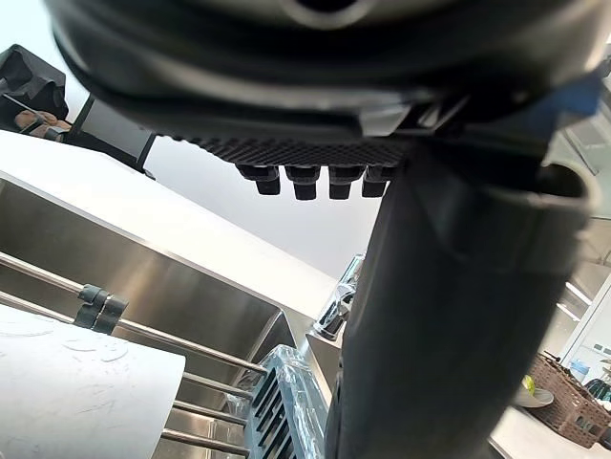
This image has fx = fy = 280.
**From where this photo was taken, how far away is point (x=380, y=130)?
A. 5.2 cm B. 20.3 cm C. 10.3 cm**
A

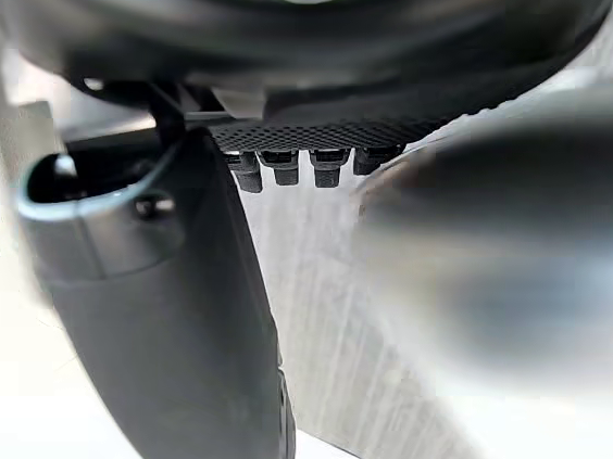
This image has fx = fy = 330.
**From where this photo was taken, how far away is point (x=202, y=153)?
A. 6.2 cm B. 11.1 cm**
A

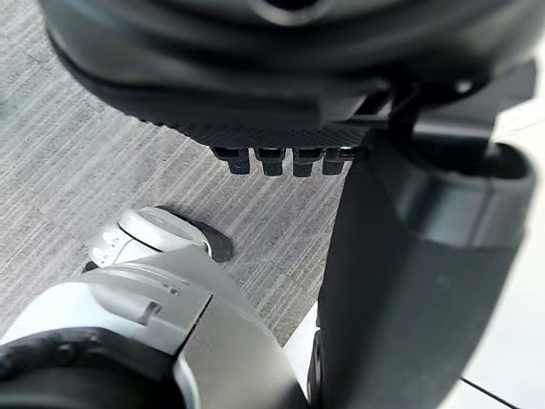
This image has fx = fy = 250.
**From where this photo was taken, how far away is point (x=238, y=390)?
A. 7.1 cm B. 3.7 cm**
A

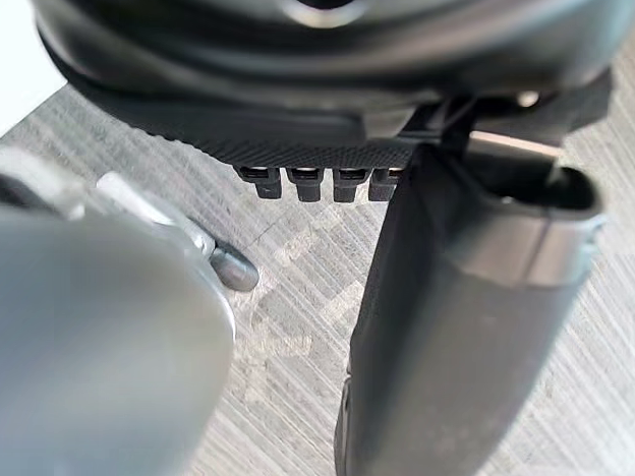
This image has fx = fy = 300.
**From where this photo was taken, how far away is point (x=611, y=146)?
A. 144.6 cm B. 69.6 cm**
B

